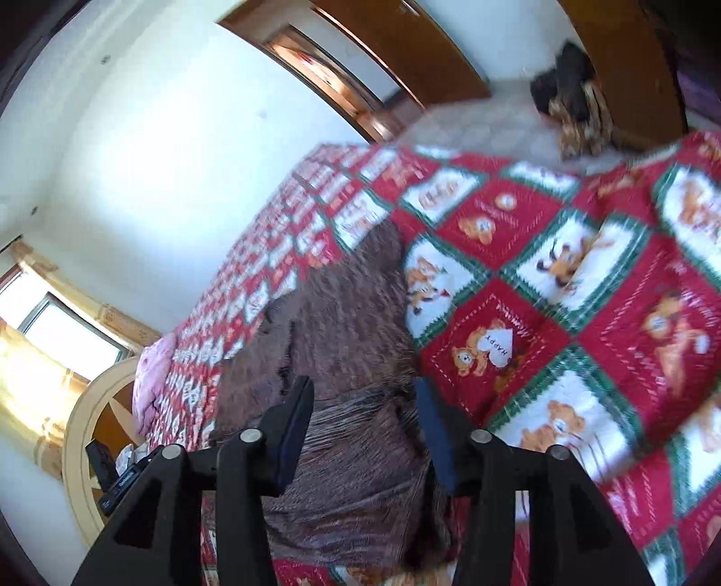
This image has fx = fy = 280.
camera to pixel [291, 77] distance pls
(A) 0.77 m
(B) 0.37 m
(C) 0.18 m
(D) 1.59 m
D
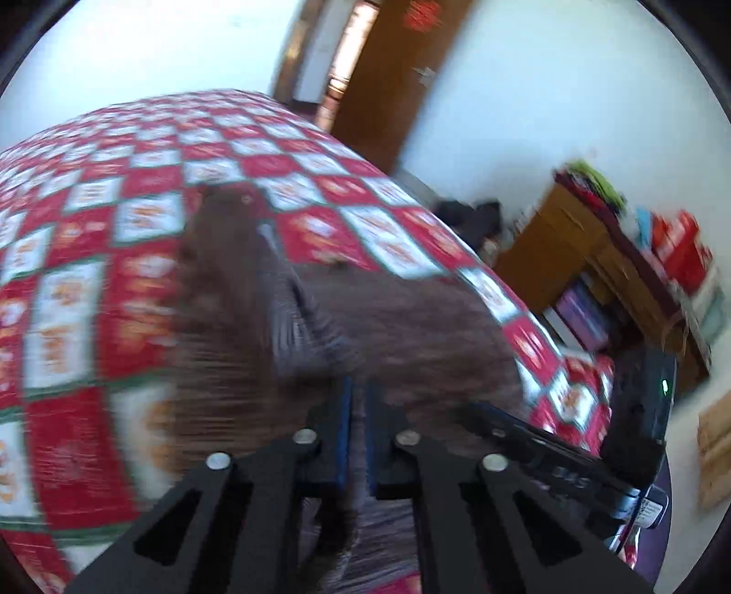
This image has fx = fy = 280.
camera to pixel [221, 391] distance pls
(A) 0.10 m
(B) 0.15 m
B
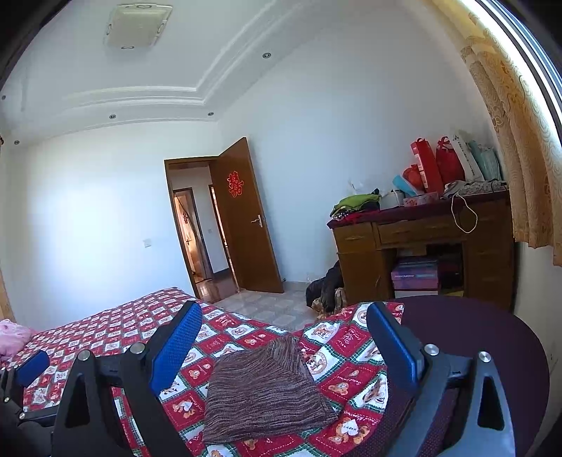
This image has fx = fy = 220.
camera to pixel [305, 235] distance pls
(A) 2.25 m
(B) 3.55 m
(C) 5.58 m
A
